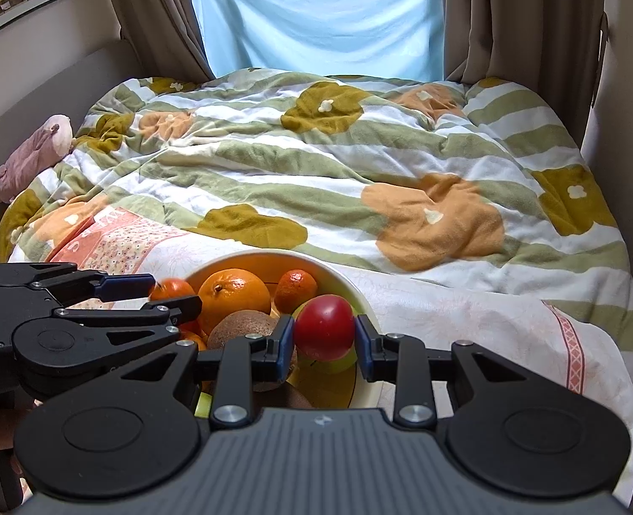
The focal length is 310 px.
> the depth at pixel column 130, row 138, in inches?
Approximately 36.4in.
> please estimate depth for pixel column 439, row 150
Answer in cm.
Approximately 65.6cm.
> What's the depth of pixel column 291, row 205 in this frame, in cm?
Approximately 63.7cm.
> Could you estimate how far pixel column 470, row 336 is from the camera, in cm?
Approximately 23.6cm.
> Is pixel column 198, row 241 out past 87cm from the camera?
No.
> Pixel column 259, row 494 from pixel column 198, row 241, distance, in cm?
Approximately 36.9cm.
